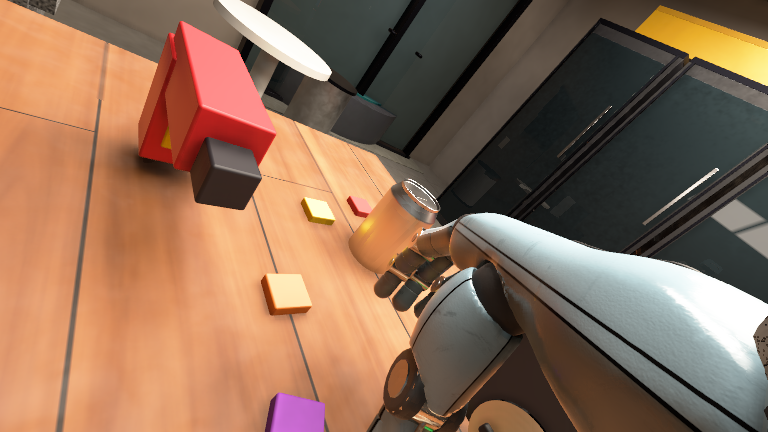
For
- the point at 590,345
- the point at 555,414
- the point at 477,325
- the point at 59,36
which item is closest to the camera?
the point at 590,345

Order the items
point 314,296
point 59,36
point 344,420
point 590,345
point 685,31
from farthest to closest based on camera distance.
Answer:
1. point 685,31
2. point 59,36
3. point 314,296
4. point 344,420
5. point 590,345

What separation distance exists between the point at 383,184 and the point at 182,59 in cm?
43.5

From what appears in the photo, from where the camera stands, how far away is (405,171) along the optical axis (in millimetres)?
3919

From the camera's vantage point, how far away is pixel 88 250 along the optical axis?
20.1 cm

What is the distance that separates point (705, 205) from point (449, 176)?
284.7 cm

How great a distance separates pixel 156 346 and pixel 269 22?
6.735 feet

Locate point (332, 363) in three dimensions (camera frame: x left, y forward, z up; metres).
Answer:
(0.041, 0.251, -0.117)

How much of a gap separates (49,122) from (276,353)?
0.853 ft

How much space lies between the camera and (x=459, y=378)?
101mm

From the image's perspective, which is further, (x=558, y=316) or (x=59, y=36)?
(x=59, y=36)

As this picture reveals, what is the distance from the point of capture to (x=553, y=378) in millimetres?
67

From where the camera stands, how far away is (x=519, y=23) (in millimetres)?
3796

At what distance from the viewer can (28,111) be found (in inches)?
9.79

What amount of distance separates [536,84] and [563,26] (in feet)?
2.397

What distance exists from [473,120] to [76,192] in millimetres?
4776

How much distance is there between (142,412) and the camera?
0.161 meters

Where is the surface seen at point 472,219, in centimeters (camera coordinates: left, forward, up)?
(-3.9, 13.8, -0.2)

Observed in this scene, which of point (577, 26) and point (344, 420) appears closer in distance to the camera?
point (344, 420)

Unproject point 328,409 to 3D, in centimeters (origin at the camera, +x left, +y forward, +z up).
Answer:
(3.9, 22.1, -13.6)

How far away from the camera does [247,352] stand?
0.708ft

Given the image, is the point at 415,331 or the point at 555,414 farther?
the point at 555,414

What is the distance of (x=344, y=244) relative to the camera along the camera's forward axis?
15.13 inches
